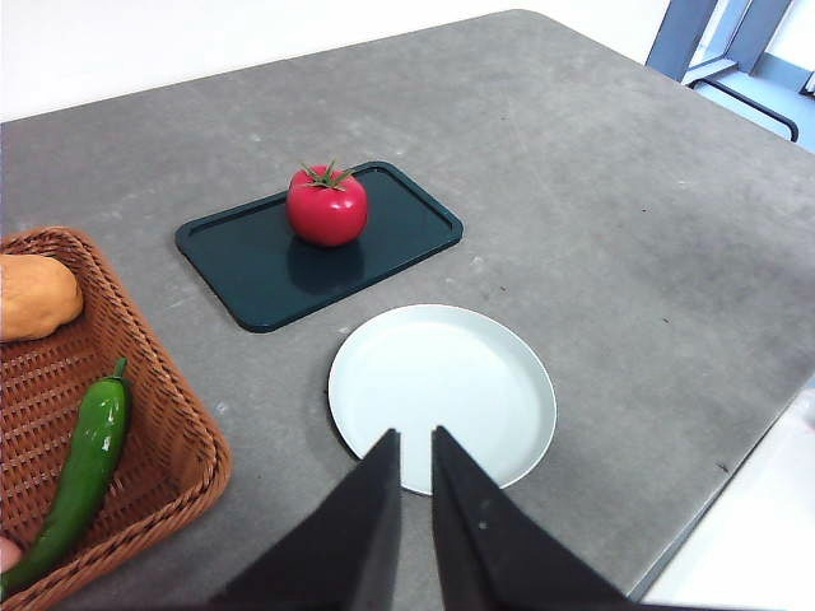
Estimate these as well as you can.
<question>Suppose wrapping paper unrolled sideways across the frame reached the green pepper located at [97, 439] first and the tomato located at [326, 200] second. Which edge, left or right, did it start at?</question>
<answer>Left</answer>
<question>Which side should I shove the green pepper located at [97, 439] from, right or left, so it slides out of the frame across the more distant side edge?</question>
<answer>Left</answer>
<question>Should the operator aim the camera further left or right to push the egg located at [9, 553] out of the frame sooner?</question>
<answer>Right</answer>
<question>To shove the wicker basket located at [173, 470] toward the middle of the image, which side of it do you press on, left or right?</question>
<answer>Left</answer>
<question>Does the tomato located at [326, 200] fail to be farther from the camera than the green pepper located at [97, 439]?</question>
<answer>No</answer>
